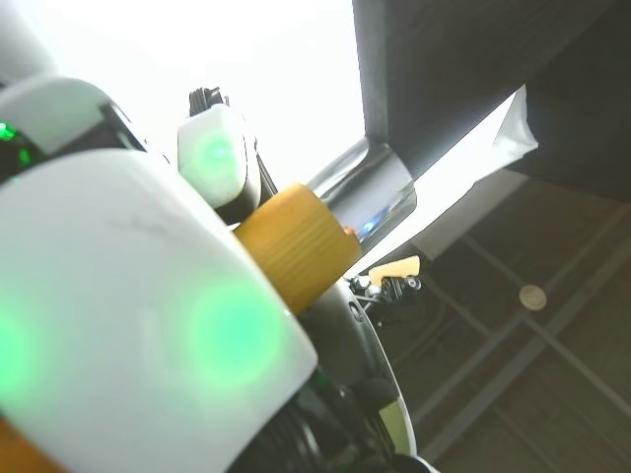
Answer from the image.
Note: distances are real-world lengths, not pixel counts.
The spot at pixel (606, 300) to the spot at pixel (583, 254), how far? -> 0.36 meters.
The spot at pixel (563, 142) to the spot at pixel (489, 223), how far? -> 1.80 meters.
The spot at pixel (489, 289) to the spot at pixel (600, 364), how far? -> 0.86 meters.
what depth is the spot at pixel (571, 181) at -> 0.95 meters.
the spot at pixel (563, 142) or the spot at pixel (600, 364) nearer to camera -> The spot at pixel (563, 142).
What's the depth of the spot at pixel (489, 223) in this frame? -> 2.50 meters.
Say the depth of the spot at pixel (489, 289). -> 2.37 meters.
Give the depth of the spot at pixel (583, 254) relative to the camera. -> 2.36 meters.
